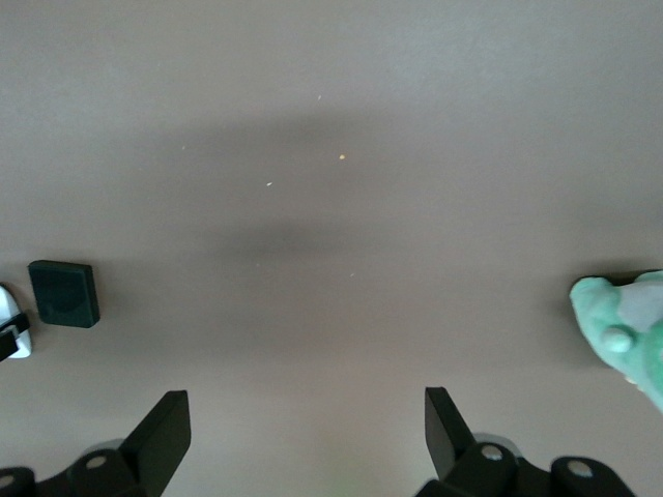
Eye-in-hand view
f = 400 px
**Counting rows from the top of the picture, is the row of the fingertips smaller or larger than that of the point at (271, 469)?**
Smaller.

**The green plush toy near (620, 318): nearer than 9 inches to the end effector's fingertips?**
No.

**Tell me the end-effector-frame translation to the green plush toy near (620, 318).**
Right 11.0 inches, down 1.1 inches and forward 7.9 inches.

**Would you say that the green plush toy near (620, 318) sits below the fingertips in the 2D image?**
No.

